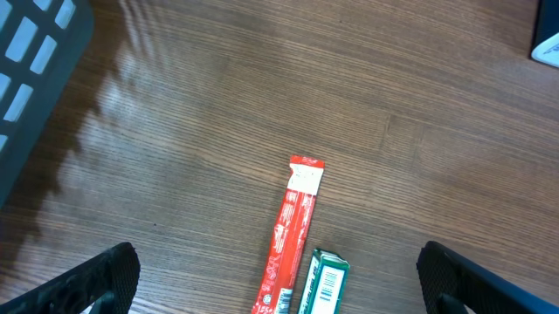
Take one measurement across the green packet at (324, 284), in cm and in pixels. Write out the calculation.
True size ≈ 3.0 cm
Edges: (307, 280), (343, 289)
Size in the image = √((343 - 307)² + (289 - 280)²) = 37 px
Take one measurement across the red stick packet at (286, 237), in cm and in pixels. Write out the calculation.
True size ≈ 2.8 cm
Edges: (273, 234), (304, 241)
Size in the image = √((304 - 273)² + (241 - 234)²) = 32 px
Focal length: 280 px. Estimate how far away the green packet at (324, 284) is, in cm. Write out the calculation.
Depth = focal length · true size / size in the image = 280 · 3.0 / 37 = 22.7 cm
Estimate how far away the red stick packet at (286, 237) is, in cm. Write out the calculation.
Depth = focal length · true size / size in the image = 280 · 2.8 / 32 = 24.5 cm
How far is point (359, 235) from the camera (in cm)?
26.4
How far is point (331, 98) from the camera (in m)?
0.272
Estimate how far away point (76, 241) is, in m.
0.232
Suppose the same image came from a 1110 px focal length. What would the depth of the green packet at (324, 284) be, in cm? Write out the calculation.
Depth = focal length · true size / size in the image = 1110 · 3.0 / 37 = 90.0 cm
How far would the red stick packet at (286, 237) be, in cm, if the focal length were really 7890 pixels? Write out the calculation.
Depth = focal length · true size / size in the image = 7890 · 2.8 / 32 = 690.4 cm
